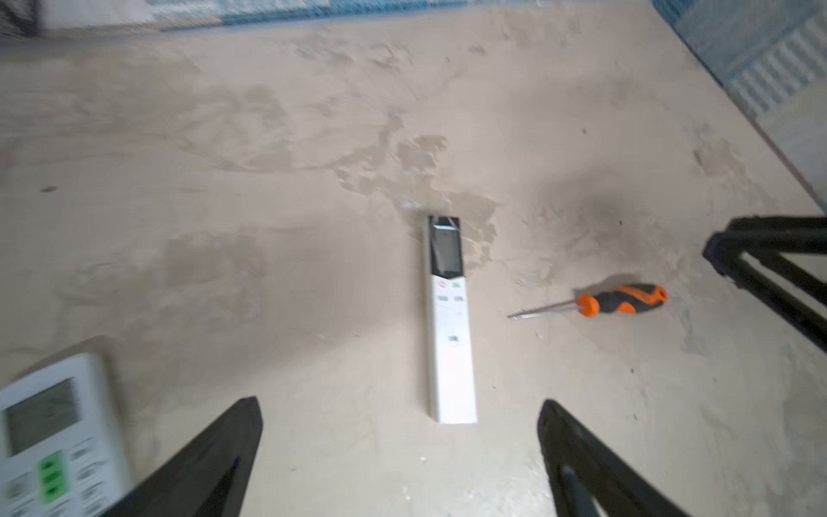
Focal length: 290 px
lateral correction for the long white remote control near (452, 395): Right.
fingers to the long white remote control near (452, 395) forward along the approach axis: 8.0 cm.
